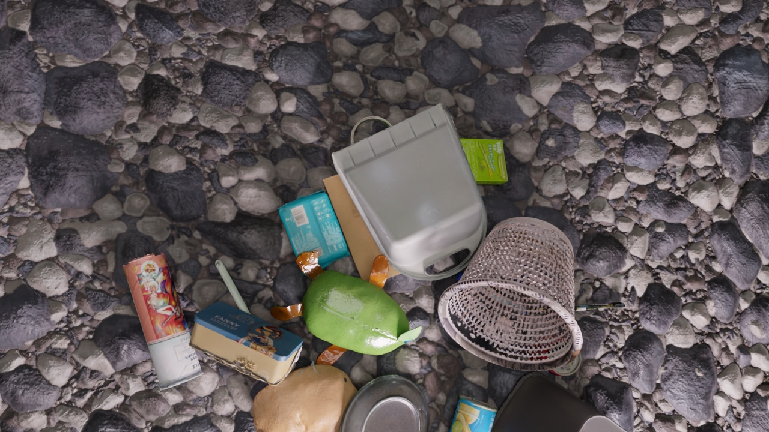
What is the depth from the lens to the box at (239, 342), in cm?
90.1
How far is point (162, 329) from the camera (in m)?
0.878
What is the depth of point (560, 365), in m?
0.948
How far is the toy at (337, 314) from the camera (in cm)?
94.5
